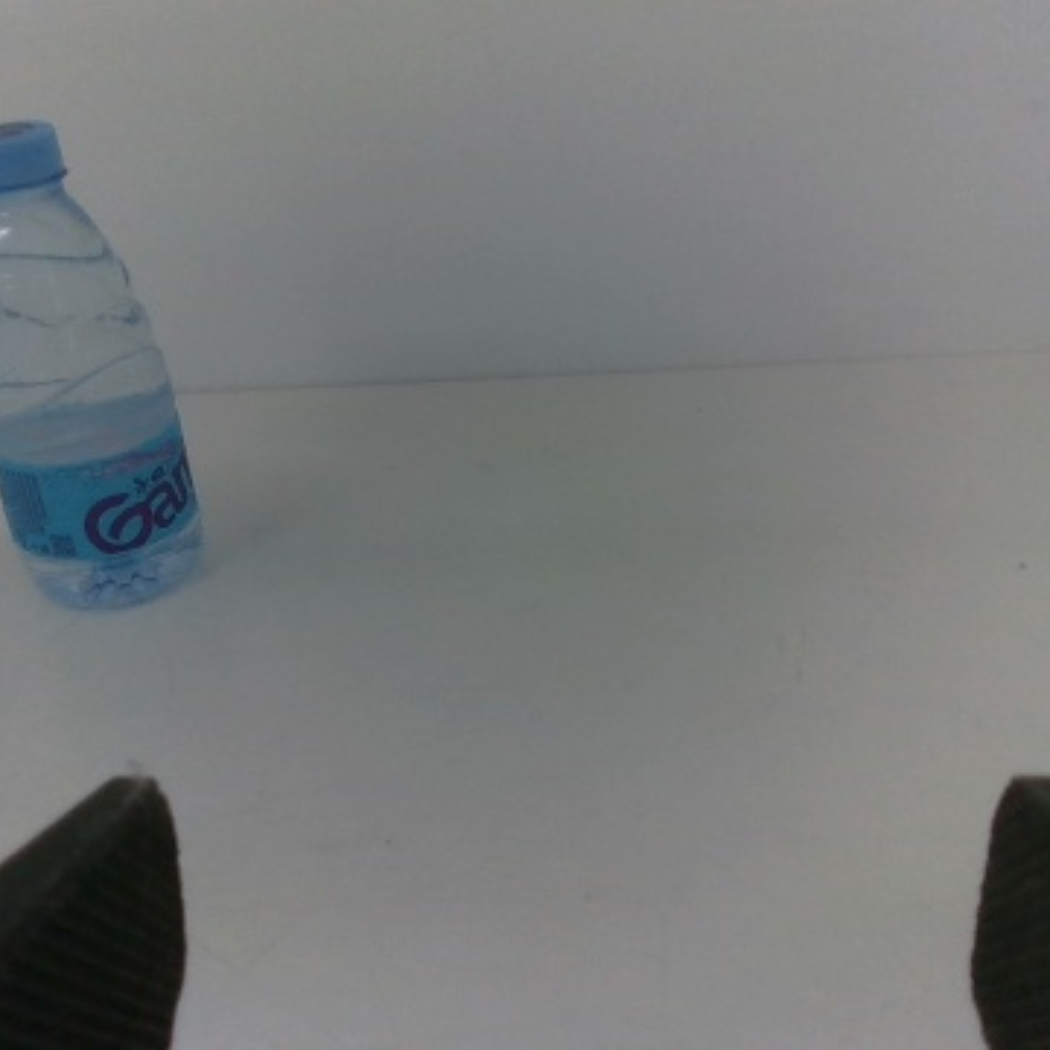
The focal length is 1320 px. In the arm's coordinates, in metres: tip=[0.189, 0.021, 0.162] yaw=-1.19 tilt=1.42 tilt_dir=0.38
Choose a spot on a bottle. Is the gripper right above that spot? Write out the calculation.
Bottle: pixel (65, 368)
Spot straight below the gripper: below the image
Offset right in the image ≈ -0.159 m
Offset up in the image ≈ 0.321 m
Image right, in the arm's axes = (cos(yaw), sin(yaw)) = (cos(-1.19), sin(-1.19)) = (0.372, -0.928)
Image up, in the arm's axes = (-sin(yaw), cos(yaw)) = (0.928, 0.372)
Move = offset right × image right + offset up × image up = -0.159 × (0.372, -0.928) + 0.321 × (0.928, 0.372) = (0.239, 0.267) m
Goal = tip + move = (0.189, 0.021) + (0.239, 0.267) = (0.428, 0.288) m
Distance to move = √(0.239² + 0.267²) = 0.358 m
Lined up (within 0.02 m)? 0.358 ≥ 0.02, so no
